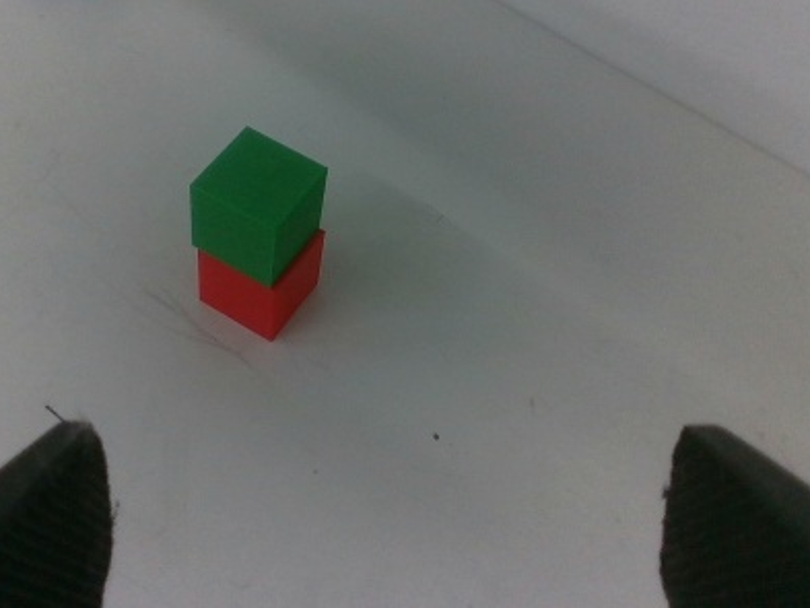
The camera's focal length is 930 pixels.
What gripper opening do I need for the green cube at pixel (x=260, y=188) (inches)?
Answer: About 2.6in, judging by the image.
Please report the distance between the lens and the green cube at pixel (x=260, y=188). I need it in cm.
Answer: About 45.3cm.
